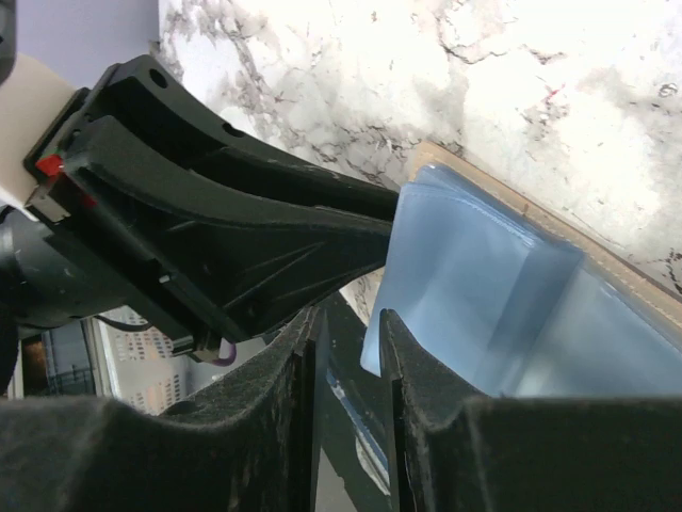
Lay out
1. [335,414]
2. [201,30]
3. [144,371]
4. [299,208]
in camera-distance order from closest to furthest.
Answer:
1. [299,208]
2. [335,414]
3. [201,30]
4. [144,371]

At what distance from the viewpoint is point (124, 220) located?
0.15 metres

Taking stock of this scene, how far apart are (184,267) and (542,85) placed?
134 mm

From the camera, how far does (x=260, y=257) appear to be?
18.1 centimetres

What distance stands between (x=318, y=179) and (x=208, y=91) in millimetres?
297

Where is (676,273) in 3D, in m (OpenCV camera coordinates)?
(0.088, 0.005, 0.115)

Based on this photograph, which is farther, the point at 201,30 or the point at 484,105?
the point at 201,30

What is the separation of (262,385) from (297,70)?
24.0 centimetres

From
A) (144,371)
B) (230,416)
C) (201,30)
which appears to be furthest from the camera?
(144,371)

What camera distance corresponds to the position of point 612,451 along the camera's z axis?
0.097ft

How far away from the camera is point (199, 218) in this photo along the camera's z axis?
6.06 inches

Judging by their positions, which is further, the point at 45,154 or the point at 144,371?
the point at 144,371

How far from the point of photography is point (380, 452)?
261 mm

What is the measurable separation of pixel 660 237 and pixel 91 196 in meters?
0.16

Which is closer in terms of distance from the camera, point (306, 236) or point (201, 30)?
point (306, 236)

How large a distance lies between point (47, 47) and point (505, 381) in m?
0.67

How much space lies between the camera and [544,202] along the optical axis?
0.480ft

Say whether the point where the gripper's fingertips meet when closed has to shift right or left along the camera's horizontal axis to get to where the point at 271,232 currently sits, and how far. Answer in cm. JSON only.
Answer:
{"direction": "left", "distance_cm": 2.9}

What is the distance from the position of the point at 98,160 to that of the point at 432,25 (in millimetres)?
129

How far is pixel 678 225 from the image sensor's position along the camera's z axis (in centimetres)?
11.3

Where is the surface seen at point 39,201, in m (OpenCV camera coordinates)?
(-0.087, -0.016, 0.139)

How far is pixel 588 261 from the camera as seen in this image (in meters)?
0.13

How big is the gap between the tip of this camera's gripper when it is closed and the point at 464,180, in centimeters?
6.7

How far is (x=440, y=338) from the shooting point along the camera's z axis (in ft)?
0.58

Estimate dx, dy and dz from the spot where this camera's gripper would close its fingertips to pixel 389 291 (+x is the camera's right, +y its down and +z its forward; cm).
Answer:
(1.6, -0.5, 3.7)

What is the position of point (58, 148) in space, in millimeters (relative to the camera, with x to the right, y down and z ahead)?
(-84, -32, 142)

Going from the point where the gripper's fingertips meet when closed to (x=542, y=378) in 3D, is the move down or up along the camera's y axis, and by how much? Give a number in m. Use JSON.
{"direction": "down", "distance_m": 0.021}
